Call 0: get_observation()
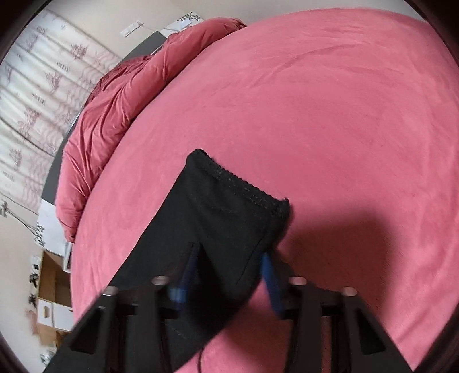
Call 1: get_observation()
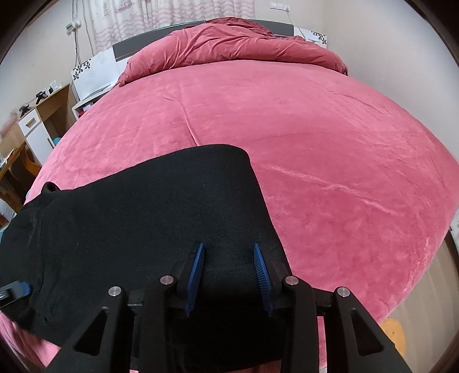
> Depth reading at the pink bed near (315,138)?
23.9 centimetres
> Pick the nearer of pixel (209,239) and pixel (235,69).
pixel (209,239)
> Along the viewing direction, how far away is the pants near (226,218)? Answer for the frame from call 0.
14.2 centimetres
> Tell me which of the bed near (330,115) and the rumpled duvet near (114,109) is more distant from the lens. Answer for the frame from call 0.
the rumpled duvet
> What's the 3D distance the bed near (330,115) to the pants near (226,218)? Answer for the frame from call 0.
14.3 centimetres
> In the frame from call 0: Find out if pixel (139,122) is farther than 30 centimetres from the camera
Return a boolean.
true
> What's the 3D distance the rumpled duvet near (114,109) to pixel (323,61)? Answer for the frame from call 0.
90.0 centimetres
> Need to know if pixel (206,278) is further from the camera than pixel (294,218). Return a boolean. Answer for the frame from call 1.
false
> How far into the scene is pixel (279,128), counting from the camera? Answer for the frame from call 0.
16.9 centimetres
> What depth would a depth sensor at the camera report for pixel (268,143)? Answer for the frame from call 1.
23.1 centimetres
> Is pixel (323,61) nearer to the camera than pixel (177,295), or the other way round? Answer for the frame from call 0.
pixel (177,295)
